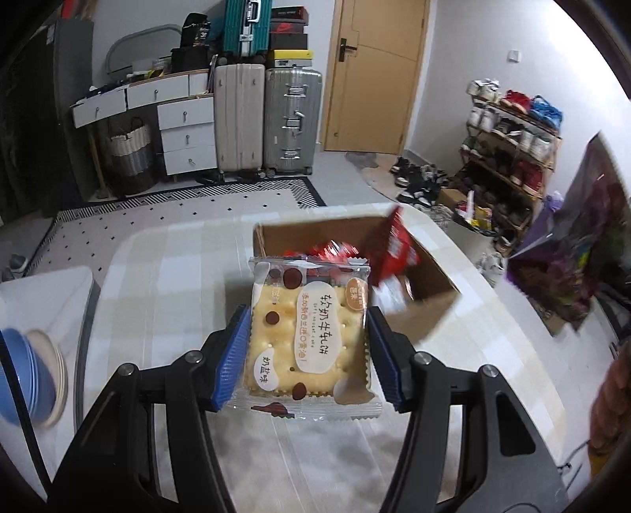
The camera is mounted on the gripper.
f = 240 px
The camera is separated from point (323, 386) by four inches.
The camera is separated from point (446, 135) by eighty-three inches.
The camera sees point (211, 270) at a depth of seventeen inches.
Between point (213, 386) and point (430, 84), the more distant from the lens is point (430, 84).
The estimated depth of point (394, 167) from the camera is eighty-nine inches.
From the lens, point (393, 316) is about nine inches away.
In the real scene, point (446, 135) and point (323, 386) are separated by one hundred ten inches, point to point.
